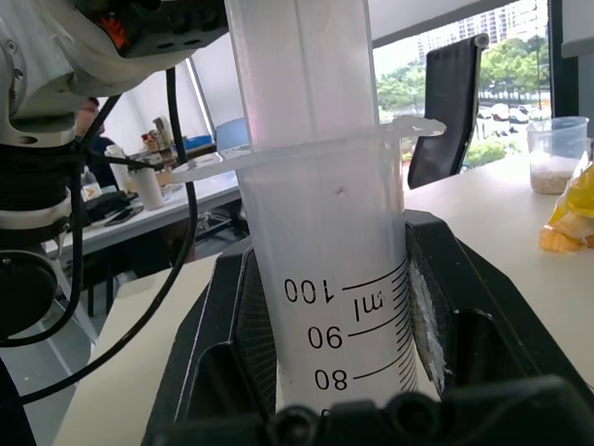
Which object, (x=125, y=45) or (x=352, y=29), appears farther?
(x=125, y=45)

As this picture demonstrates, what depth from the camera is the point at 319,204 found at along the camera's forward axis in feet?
0.233

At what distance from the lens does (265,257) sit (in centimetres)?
7.9

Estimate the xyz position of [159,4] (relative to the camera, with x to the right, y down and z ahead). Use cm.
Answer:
(-4.6, -7.3, 12.6)

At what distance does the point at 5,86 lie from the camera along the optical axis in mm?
176

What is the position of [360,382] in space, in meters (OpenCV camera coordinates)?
(0.014, 0.034, 0.081)

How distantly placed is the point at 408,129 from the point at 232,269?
0.044 meters

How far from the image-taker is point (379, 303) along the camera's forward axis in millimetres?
78

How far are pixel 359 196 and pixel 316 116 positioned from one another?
0.055 ft

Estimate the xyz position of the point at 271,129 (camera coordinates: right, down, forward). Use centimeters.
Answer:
(-0.5, -1.8, 7.3)

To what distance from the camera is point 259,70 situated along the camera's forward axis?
7.1cm

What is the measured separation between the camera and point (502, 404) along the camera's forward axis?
54 mm

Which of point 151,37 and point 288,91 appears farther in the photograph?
point 151,37

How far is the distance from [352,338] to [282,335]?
1.5 centimetres

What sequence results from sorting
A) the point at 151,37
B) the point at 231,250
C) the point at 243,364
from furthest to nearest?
the point at 151,37 → the point at 231,250 → the point at 243,364

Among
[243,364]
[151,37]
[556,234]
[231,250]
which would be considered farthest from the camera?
[556,234]

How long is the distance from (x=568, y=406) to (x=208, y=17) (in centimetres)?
14.6

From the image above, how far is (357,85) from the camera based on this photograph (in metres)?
0.072

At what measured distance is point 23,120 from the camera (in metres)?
0.195

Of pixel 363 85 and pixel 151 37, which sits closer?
pixel 363 85

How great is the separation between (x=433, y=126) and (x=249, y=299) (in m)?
0.050

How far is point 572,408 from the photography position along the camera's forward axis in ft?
0.170
